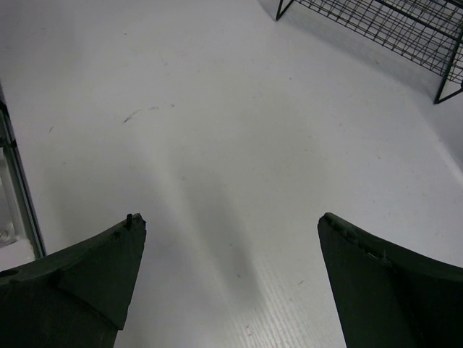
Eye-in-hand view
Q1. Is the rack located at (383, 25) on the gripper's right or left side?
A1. right

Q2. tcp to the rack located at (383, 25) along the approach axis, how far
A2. roughly 35.2 cm

